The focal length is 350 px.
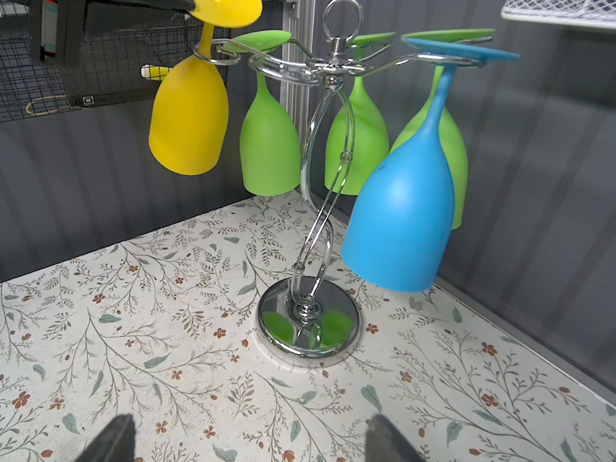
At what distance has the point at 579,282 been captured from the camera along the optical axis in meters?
0.49

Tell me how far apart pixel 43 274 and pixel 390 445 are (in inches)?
25.29

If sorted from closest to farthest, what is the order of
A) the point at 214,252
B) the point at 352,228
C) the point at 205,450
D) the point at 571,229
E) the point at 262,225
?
the point at 352,228, the point at 205,450, the point at 571,229, the point at 214,252, the point at 262,225

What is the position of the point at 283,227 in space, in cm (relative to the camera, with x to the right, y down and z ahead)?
(-5.5, -0.7, 69.2)

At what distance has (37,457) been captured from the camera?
1.056 feet

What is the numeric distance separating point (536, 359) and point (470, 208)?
0.20 metres

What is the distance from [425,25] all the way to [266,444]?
0.55 m

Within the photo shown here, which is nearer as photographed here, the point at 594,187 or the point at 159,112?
the point at 159,112

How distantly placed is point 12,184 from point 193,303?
352 millimetres

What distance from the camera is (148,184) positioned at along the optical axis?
2.121 ft

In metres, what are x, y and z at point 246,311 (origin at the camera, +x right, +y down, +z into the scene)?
(-0.096, 0.112, 0.512)

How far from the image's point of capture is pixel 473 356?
1.610 feet

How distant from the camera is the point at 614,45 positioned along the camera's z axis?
15.83 inches

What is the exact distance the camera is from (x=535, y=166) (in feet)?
1.59

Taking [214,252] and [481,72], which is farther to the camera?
[214,252]

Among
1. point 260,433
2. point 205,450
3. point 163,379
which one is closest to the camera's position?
point 205,450

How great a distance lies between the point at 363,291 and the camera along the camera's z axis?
0.57 m

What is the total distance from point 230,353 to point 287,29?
0.58m

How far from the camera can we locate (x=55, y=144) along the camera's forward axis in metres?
0.52

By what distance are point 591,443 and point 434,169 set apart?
0.35 m

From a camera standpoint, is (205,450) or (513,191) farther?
(513,191)

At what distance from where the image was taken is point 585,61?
422mm

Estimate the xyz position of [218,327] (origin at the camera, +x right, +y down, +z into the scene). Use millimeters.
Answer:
(-131, 129, 480)
